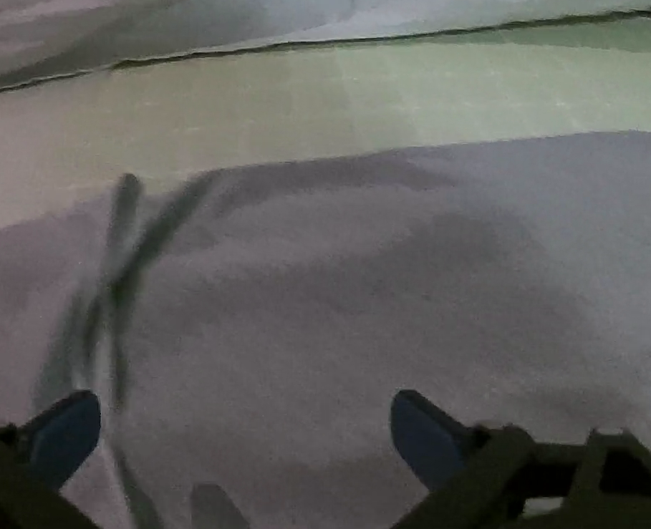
Q: Could you check which is nearer to the camera, point 275,472 or point 423,360?
A: point 275,472
Q: Depth to point 271,174, please. I need it in cm. Number only.
A: 27.5
Q: Which of these two is further from the camera: point 591,467, point 633,367?
A: point 633,367
Q: Guess how far point 159,391 is from the lens. I need it in cm. Number only.
A: 18.6
Q: Could you estimate how far point 225,311 is from the camera? I need it in cm. Number only.
A: 21.3
Q: Using depth, how far is point 591,467 from point 271,174? I need it in cm. Number only.
A: 22.7
Q: Estimate the real-world distance between point 423,360 and point 275,472. I need it in cm. Number only.
A: 7.0
